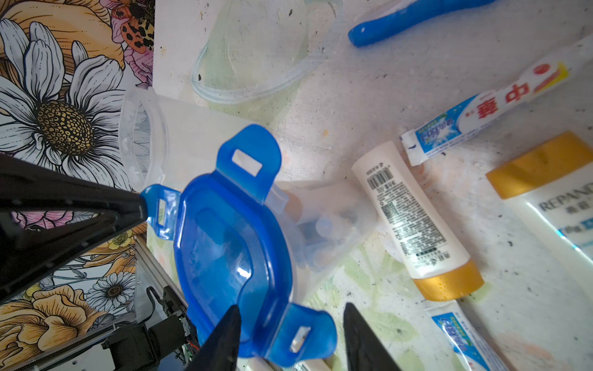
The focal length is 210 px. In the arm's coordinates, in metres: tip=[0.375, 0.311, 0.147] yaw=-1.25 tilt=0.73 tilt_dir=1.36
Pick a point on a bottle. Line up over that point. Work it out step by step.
Bottle: pixel (441, 267)
Spot straight below the gripper: (292, 312)
Error right in the image ≈ 0.052 m
Error up in the image ≈ -0.006 m (as if seen from straight overhead; perspective puts the point's pixel above the landing spot)
Image right, in the arm's axes = (cos(yaw), sin(yaw)) = (cos(-1.25), sin(-1.25)) = (0.315, -0.949)
Image up, in the arm's axes = (-sin(yaw), cos(yaw)) = (0.949, 0.315)
Move = error right · image right + error up · image up = 0.052 · (0.315, -0.949) + (-0.006) · (0.949, 0.315) = (0.011, -0.051) m
Goal = tip + move = (0.375, 0.311) + (0.011, -0.051) = (0.386, 0.260) m
Length of the move = √(0.011² + (-0.051)²) = 0.052 m
Lined up already (within 0.02 m)? 0.052 ≥ 0.02, so no
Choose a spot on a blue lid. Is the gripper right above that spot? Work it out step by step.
Blue lid: pixel (219, 223)
Spot straight below the gripper: (292, 312)
Error right in the image ≈ -0.041 m
Error up in the image ≈ 0.035 m
Image right, in the arm's axes = (cos(yaw), sin(yaw)) = (cos(-1.25), sin(-1.25)) = (0.315, -0.949)
Image up, in the arm's axes = (-sin(yaw), cos(yaw)) = (0.949, 0.315)
Move = error right · image right + error up · image up = -0.041 · (0.315, -0.949) + 0.035 · (0.949, 0.315) = (0.020, 0.050) m
Goal = tip + move = (0.375, 0.311) + (0.020, 0.050) = (0.395, 0.361) m
Length of the move = √(0.020² + 0.050²) = 0.054 m
Lined up (within 0.02 m)? 0.054 ≥ 0.02, so no
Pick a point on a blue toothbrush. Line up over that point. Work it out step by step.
Blue toothbrush: pixel (381, 26)
Spot straight below the gripper: (292, 312)
Error right in the image ≈ -0.001 m
Error up in the image ≈ 0.170 m
Image right, in the arm's axes = (cos(yaw), sin(yaw)) = (cos(-1.25), sin(-1.25)) = (0.315, -0.949)
Image up, in the arm's axes = (-sin(yaw), cos(yaw)) = (0.949, 0.315)
Move = error right · image right + error up · image up = -0.001 · (0.315, -0.949) + 0.170 · (0.949, 0.315) = (0.161, 0.054) m
Goal = tip + move = (0.375, 0.311) + (0.161, 0.054) = (0.536, 0.365) m
Length of the move = √(0.161² + 0.054²) = 0.170 m
Lined up already (within 0.02 m)? 0.170 ≥ 0.02, so no
